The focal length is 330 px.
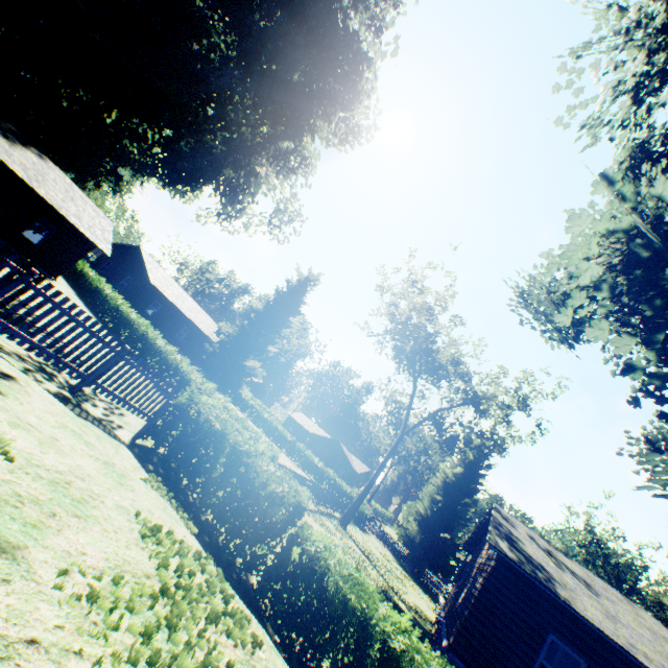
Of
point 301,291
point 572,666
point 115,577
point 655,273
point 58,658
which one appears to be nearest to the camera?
point 58,658

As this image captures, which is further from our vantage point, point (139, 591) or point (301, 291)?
point (301, 291)

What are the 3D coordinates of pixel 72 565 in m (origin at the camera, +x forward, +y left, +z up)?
(2.33, 1.82, -1.61)

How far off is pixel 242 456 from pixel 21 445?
5.27 m

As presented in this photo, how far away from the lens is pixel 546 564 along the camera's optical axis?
1221 cm

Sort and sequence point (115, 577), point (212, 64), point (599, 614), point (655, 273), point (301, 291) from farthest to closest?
point (301, 291)
point (212, 64)
point (599, 614)
point (655, 273)
point (115, 577)

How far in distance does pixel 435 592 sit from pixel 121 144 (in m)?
42.8

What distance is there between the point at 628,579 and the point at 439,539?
28.4 meters

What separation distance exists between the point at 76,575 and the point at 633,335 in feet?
32.5

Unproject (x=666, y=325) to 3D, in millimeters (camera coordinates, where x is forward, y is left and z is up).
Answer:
(6020, -5991, 160)

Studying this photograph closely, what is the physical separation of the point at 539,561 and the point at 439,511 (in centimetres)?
2481

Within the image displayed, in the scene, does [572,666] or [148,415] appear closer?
[148,415]

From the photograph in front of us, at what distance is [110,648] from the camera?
193cm

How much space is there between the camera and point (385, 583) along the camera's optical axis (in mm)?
18203

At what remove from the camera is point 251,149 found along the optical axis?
16531 millimetres

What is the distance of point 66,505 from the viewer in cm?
296

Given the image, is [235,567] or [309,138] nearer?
[235,567]

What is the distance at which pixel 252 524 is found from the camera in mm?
7176

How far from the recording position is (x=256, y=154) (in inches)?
673

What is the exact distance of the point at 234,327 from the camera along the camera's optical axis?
42312mm

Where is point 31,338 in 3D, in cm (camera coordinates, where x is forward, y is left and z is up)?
(654, 592, -9)

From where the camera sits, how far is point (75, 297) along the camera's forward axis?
2322 centimetres

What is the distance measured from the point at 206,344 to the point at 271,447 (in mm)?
26897
